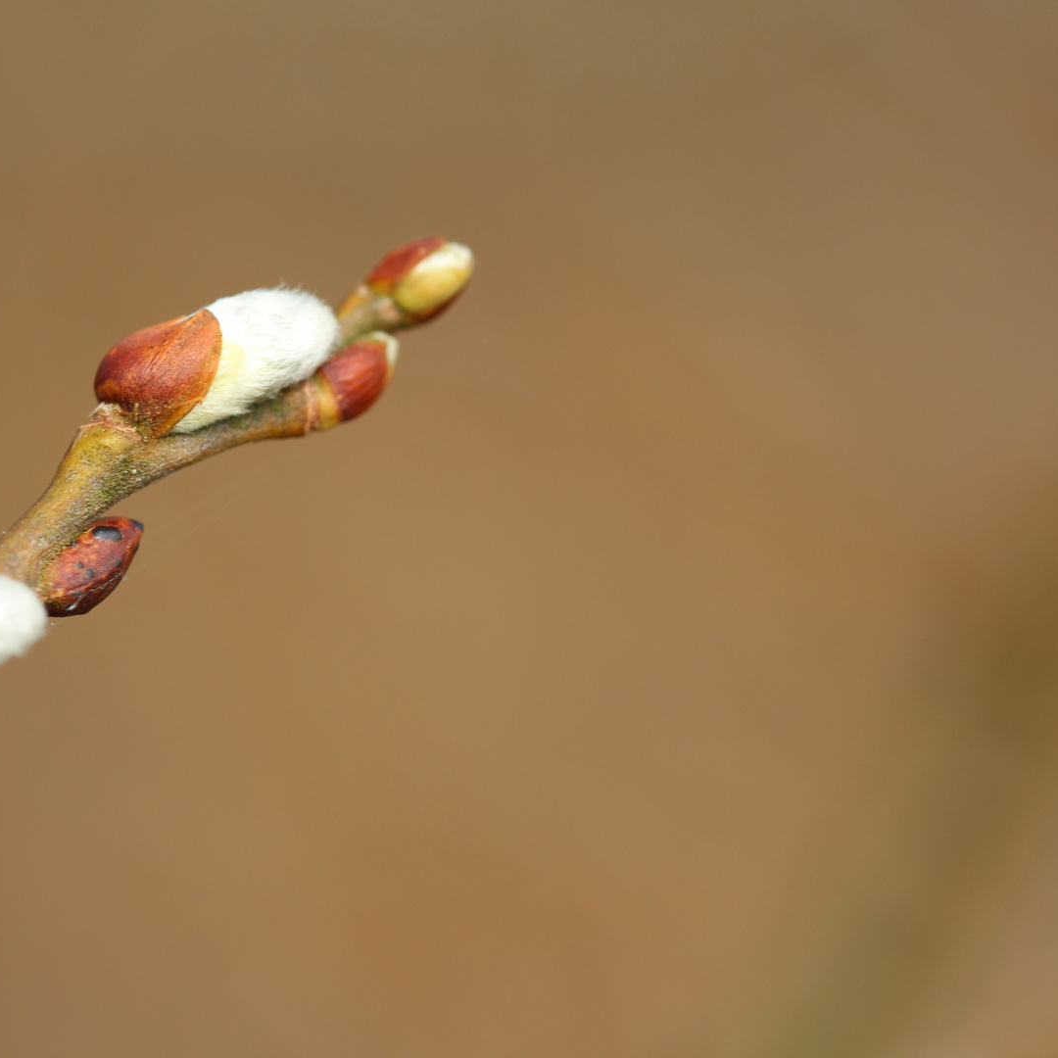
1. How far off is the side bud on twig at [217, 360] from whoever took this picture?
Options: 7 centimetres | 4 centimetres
7 centimetres
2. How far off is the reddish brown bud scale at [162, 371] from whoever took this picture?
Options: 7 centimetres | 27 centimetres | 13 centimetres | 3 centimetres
7 centimetres
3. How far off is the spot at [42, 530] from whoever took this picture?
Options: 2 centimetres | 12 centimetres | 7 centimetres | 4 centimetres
7 centimetres
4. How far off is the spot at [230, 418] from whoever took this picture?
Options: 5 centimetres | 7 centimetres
7 centimetres
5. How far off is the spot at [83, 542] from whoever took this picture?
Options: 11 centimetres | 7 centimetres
7 centimetres
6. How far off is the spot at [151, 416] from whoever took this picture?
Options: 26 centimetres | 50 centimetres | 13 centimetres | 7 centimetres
7 centimetres
